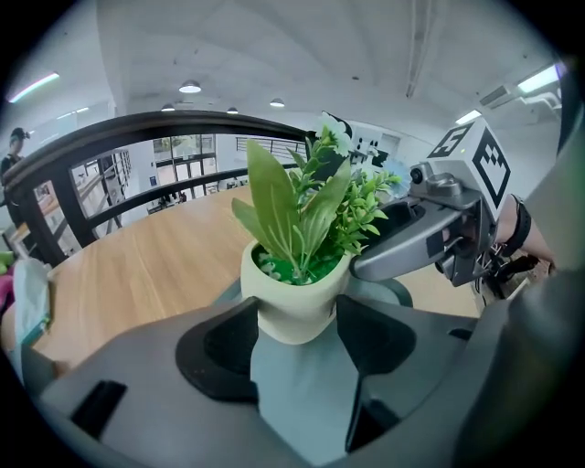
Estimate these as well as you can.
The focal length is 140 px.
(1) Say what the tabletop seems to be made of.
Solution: It seems to be made of light brown wood or a wood-look laminate.
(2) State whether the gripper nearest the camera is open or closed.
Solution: Partly open, around the pot
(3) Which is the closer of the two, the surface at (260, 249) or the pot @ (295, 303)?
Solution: pot @ (295, 303)
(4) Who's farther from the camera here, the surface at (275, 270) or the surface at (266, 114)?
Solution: surface at (266, 114)
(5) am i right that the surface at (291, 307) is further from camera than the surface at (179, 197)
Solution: No.
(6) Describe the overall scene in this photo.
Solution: A leafy green plant in a cream pot is in front of the camera, between the dark-tipped fingers of a gripper. Another gripper device with black-and-white markers reaches in from the right, with a person's wrist behind it. Behind them are a wooden tabletop, a dark railing and a bright indoor space with ceiling lights.
